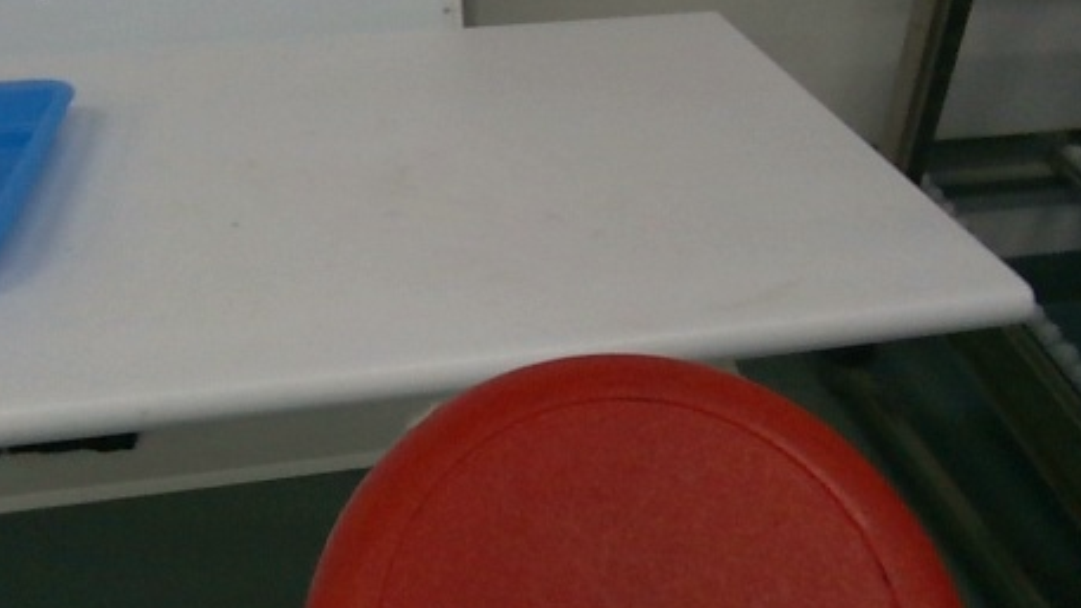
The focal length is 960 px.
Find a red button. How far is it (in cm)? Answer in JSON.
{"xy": [642, 580], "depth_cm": 6.9}
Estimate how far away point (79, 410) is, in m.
0.474
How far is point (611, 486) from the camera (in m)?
0.071
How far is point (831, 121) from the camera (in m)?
0.738
